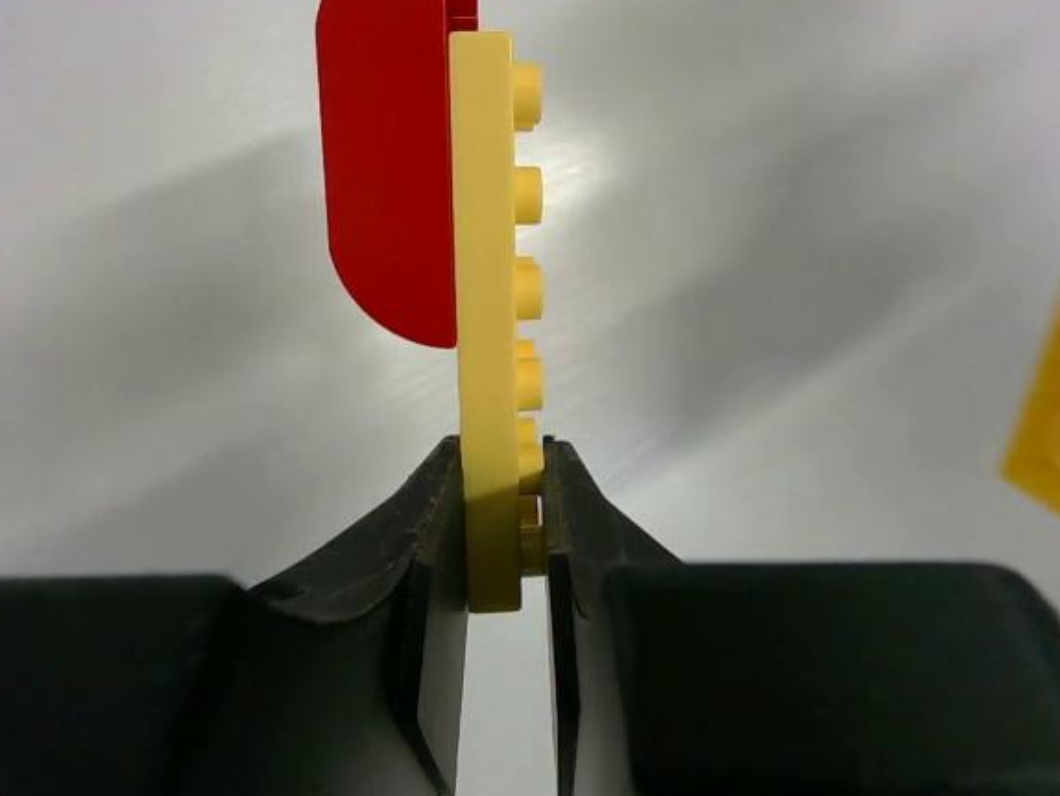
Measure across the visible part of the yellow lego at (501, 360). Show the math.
Physical size ≈ 9.3 cm
Endpoints: (494, 31), (508, 611)
Size in the image = √((508 − 494)² + (611 − 31)²) = 580 px
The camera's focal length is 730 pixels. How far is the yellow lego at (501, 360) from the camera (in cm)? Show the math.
Depth = focal length × physical size ÷ size in the image = 730 × 9.3 ÷ 580 = 11.7 cm
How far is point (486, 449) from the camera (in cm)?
12.0
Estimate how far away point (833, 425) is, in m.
0.306
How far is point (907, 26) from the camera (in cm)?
30.6
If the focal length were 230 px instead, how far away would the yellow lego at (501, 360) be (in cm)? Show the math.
Depth = focal length × physical size ÷ size in the image = 230 × 9.3 ÷ 580 = 3.7 cm
